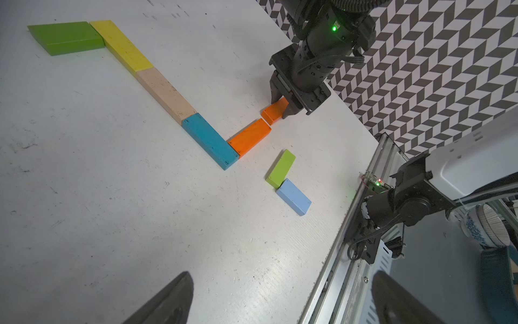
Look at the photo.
[INFO] width of the yellow block seen at 117,43 in scene (inches): 1.3
